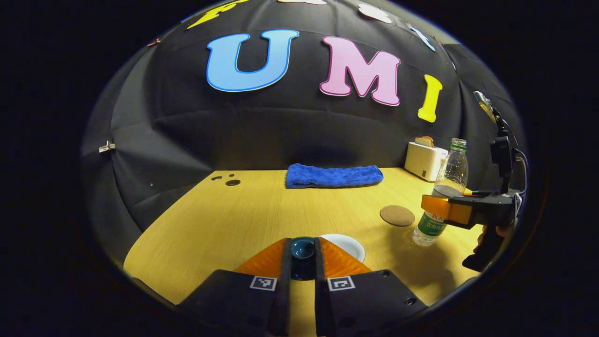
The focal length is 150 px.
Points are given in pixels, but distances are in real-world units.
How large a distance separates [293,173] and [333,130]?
23.5 centimetres

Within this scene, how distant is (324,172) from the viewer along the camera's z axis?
0.558m

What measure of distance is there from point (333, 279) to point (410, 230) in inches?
11.21

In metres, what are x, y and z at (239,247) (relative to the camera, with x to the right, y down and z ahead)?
(-0.104, 0.149, 0.221)

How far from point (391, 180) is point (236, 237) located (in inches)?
21.91

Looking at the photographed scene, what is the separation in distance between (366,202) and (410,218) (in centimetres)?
13.3

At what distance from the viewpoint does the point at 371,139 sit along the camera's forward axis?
55.0cm

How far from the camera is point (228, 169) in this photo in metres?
0.578

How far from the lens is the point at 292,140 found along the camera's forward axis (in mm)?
532

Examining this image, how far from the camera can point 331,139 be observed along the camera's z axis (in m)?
0.541

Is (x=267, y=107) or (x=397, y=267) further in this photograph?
(x=267, y=107)

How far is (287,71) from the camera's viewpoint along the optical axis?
38.7 centimetres

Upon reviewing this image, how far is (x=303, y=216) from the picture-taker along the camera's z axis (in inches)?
12.73

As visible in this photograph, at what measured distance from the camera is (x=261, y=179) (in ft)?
1.780

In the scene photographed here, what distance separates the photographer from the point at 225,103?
42.1 cm

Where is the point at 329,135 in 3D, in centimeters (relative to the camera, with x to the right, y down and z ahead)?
(11.5, -16.3, 53.0)

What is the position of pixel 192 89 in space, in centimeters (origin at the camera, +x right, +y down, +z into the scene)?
(-38.8, -35.0, 35.5)

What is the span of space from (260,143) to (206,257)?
0.451m

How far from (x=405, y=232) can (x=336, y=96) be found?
505mm

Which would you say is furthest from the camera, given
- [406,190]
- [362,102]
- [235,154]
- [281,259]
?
[235,154]

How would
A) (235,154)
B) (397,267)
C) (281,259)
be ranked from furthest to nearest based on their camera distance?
(235,154)
(397,267)
(281,259)

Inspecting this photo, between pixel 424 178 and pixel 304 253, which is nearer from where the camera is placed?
pixel 304 253

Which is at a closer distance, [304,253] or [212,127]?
[304,253]
